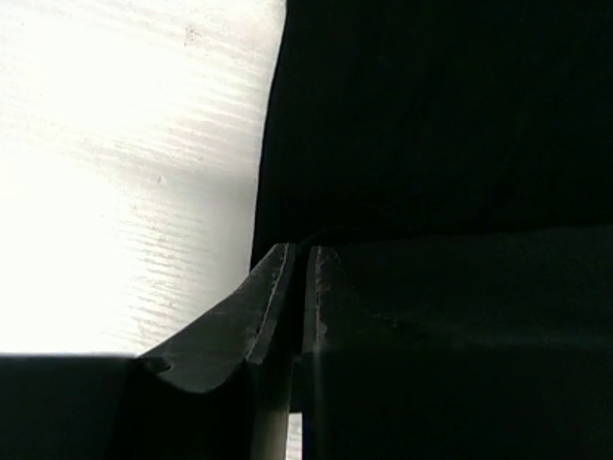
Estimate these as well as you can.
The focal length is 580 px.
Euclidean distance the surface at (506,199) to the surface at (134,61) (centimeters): 13.4
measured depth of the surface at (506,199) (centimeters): 20.3
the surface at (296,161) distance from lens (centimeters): 19.1
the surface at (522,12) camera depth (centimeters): 18.2
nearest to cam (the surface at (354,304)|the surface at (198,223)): surface at (354,304)
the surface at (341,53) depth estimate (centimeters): 17.9
